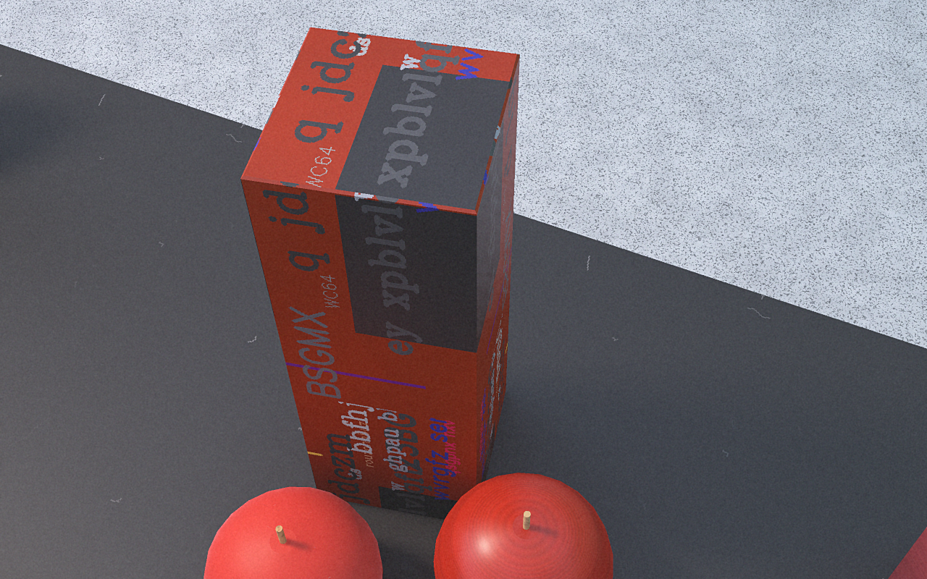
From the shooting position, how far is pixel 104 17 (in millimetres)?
1693

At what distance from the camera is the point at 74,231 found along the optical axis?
1.871 feet

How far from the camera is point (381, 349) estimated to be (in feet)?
1.220

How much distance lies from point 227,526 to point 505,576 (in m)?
0.106

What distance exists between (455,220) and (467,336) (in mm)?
57

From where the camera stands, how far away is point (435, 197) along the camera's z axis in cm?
31.0

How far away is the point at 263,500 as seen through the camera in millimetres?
411

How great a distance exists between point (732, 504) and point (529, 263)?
0.159 m

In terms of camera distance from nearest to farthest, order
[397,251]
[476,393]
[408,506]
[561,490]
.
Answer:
1. [397,251]
2. [476,393]
3. [561,490]
4. [408,506]

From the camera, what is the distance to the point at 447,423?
402 millimetres

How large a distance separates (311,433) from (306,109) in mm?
149

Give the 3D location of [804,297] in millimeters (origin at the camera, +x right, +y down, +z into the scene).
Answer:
(423, 9, 1344)

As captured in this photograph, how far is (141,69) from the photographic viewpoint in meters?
1.617

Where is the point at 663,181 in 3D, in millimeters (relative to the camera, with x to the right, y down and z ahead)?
(270, -146, 1467)

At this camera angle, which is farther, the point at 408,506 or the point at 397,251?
the point at 408,506

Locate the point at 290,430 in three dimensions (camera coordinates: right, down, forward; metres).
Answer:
(-0.079, 0.064, 0.495)

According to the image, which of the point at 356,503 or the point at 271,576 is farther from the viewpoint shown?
the point at 356,503

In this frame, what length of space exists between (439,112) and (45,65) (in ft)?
1.346

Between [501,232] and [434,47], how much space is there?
0.226 feet

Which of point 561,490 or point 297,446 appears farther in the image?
point 297,446

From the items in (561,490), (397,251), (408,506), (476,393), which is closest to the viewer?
(397,251)

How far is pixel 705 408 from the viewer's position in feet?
1.642

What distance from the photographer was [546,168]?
4.869 feet
